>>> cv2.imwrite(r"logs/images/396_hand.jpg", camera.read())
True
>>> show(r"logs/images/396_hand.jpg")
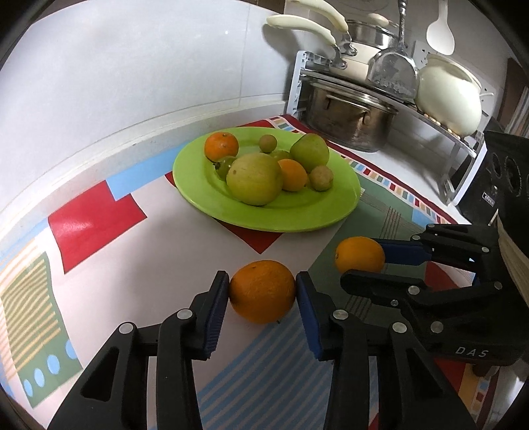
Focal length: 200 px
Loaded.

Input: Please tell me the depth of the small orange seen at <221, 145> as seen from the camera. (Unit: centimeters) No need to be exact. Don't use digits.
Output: Twenty-two centimetres.
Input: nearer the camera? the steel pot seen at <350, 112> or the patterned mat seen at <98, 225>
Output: The patterned mat.
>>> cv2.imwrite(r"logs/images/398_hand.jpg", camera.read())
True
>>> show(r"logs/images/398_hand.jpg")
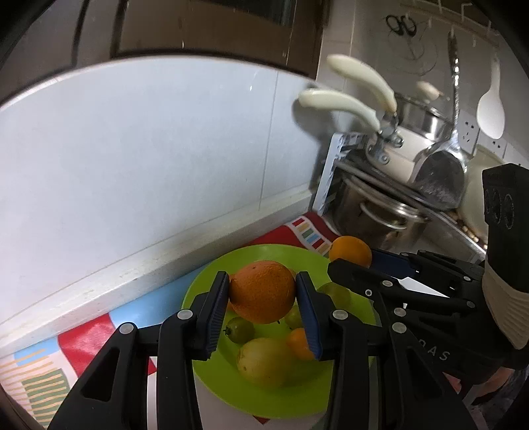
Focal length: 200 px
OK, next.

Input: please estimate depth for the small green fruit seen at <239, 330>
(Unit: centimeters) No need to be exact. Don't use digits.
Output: Seventeen centimetres.
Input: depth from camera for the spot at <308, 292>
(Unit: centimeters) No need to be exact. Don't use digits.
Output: Ten centimetres.
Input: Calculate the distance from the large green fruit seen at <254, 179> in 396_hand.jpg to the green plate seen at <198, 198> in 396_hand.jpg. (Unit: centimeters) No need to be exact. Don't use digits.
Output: Five centimetres.
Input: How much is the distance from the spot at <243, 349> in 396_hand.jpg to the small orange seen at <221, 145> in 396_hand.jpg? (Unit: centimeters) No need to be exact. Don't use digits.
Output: Twenty-one centimetres.
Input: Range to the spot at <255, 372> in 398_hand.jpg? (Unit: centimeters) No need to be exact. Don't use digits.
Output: Thirteen centimetres.
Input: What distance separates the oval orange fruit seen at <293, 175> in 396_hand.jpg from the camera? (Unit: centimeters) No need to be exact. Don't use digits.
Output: Twenty centimetres.
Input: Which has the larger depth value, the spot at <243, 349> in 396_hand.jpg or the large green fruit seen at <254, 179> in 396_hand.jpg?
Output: The large green fruit seen at <254, 179> in 396_hand.jpg.
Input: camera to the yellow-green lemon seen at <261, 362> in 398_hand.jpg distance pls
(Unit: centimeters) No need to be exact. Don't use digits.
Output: Thirteen centimetres.
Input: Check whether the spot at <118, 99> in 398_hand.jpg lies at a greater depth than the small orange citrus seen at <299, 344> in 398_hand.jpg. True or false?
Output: False.
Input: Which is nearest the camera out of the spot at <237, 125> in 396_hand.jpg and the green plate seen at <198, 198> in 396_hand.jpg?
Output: The green plate seen at <198, 198> in 396_hand.jpg.
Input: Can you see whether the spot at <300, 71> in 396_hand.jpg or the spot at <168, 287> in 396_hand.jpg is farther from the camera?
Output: The spot at <300, 71> in 396_hand.jpg.
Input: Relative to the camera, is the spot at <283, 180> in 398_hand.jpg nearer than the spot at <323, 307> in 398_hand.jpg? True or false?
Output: False.
